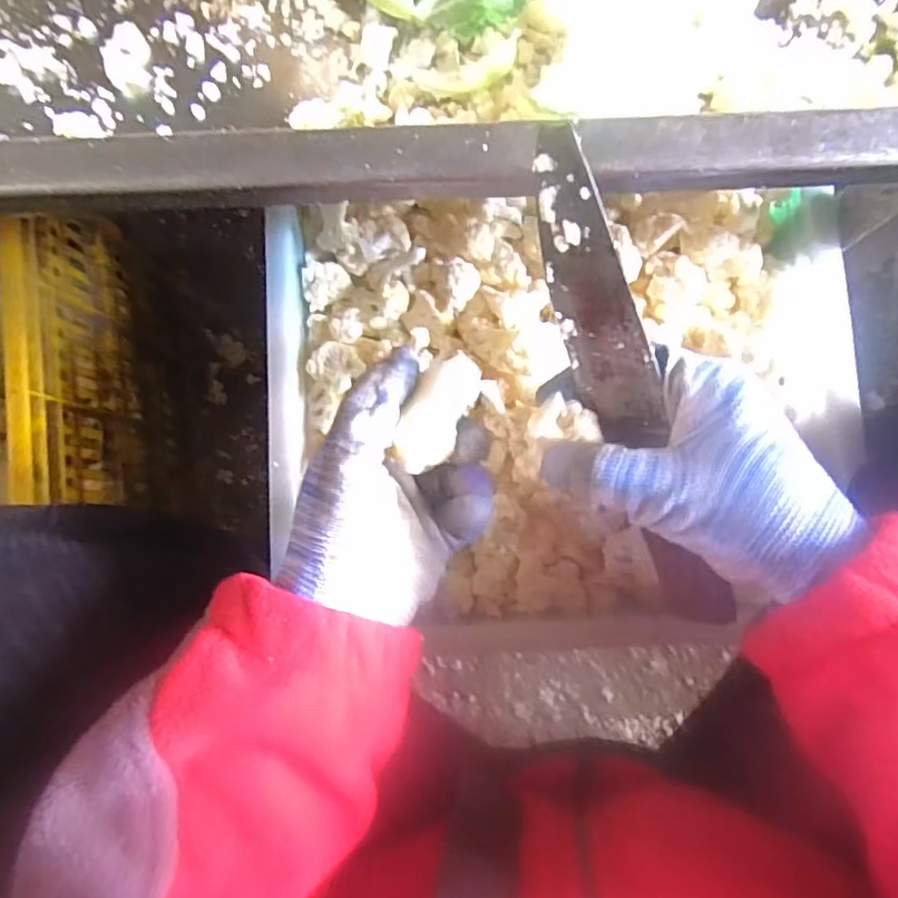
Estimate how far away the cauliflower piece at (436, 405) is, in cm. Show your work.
Opposite edges: (464, 354), (408, 473)
Actual size ~ 5.5 cm
Size in pixels = sqrt((464 - 408)**2 + (473 - 354)**2) = 132 px
Focal length ~ 640 px
Depth = focal length * actual size / size in pixels = 640 * 5.5 / 132 = 26.7 cm
